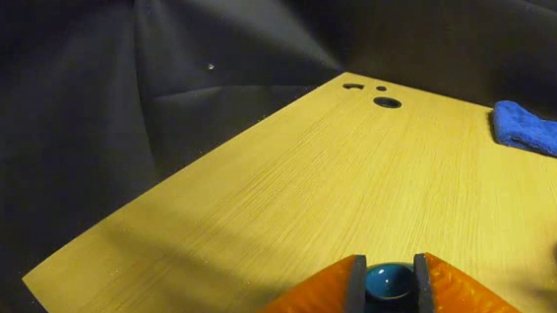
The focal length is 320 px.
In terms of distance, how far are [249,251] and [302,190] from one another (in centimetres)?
11.3

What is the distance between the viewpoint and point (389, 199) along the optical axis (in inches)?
13.30

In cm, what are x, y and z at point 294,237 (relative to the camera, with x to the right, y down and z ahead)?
(1.1, 8.4, 28.5)

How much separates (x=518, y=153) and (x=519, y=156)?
0.033 ft

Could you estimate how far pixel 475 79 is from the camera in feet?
1.856

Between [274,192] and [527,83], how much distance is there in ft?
1.884

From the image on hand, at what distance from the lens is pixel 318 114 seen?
0.555m

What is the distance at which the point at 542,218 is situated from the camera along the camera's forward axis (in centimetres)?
27.7

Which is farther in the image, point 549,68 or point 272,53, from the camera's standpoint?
point 272,53

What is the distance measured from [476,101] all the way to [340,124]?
348 millimetres

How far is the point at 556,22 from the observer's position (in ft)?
1.231

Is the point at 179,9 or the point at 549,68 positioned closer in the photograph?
the point at 549,68

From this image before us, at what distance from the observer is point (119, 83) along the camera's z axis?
24.36 inches

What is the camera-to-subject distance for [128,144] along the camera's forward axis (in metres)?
0.688

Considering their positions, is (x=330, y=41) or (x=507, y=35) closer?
(x=507, y=35)

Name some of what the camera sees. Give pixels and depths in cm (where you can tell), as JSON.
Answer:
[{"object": "dark teal teacup lid", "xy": [389, 286]}, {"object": "wooden bench", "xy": [304, 188], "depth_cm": 35.5}]

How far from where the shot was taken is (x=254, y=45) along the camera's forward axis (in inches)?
28.68

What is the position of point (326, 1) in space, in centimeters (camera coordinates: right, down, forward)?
(8.4, -38.3, 62.2)
